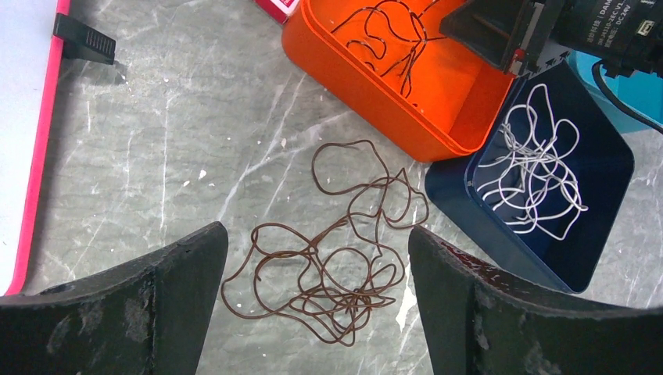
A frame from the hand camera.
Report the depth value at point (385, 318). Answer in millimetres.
302mm
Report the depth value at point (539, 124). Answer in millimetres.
388mm
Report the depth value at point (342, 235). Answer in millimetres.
290mm
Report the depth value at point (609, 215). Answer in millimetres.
350mm
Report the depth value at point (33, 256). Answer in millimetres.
207mm
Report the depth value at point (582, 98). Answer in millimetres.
341mm
